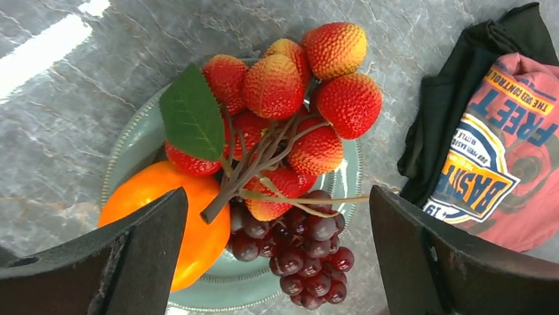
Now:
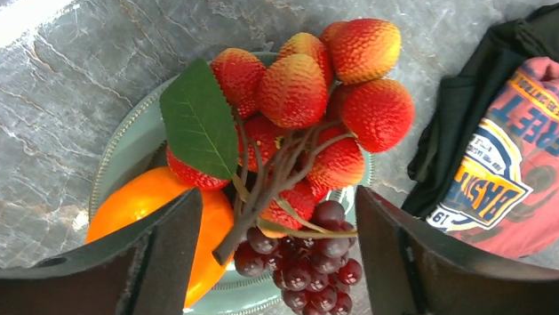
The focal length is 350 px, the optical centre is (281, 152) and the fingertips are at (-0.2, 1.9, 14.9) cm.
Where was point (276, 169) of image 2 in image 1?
[258, 151]
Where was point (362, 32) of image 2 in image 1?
[330, 33]
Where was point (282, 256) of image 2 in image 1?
[276, 243]
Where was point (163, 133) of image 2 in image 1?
[162, 131]
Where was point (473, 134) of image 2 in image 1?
[456, 129]
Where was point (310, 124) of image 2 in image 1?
[288, 114]
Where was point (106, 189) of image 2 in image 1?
[115, 184]
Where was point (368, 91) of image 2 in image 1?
[339, 83]
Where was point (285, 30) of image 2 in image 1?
[270, 40]
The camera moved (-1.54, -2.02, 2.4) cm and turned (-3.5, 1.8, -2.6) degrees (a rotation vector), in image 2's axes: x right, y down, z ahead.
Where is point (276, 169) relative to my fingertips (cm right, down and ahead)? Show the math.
Match in image 1: (258, 151)
Lens distortion: small
With the camera's turn undone = (258, 151) rotated by (3.5, -1.8, 2.6) degrees = (247, 128)
Shift in y = 128 - 169 = -41 px
Pixels from centre = 128 - 152 = -24 px
Depth = (focal length × move down - pixels from centre × move ahead) / shift = (350 × (-2.02) - (-24) × 2.4) / (-41) = (-707 - (-57.6)) / (-41) = -649.4 / (-41) = 15.8 cm
Right of the camera = (x - centre x) × depth / focal length = (276 - 281) × 15.8 / 350 = -0.2 cm
Down from the camera = (y - centre y) × depth / focal length = (169 - 152) × 15.8 / 350 = 0.8 cm
From the fingertips = (right, down, depth) - fingertips = (-0.2, 0.8, 15.8) - (-0.2, 1.9, 14.9) = (0.0, -1.1, 0.9) cm
Would closing now pinch that exact spot? maybe
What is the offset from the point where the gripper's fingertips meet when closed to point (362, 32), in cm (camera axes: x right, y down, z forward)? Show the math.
Match in image 1: (330, 33)
Lens distortion: small
With the camera's turn undone = (330, 33) rotated by (3.5, -1.8, 2.6) degrees = (326, 11)
Shift in x = 326 - 362 = -36 px
Pixels from centre = 326 - 281 = 45 px
Depth = (focal length × move right - pixels from centre × move ahead) / shift = (350 × (-1.54) - 45 × 2.4) / (-36) = (-539 - 108) / (-36) = -647 / (-36) = 18.0 cm
Right of the camera = (x - centre x) × depth / focal length = (362 - 281) × 18.0 / 350 = 4.2 cm
Down from the camera = (y - centre y) × depth / focal length = (32 - 152) × 18.0 / 350 = -6.2 cm
From the fingertips = (right, down, depth) - fingertips = (4.2, -6.2, 18.0) - (-0.2, 1.9, 14.9) = (4.4, -8.1, 3.1) cm
Would closing now pinch that exact spot? no
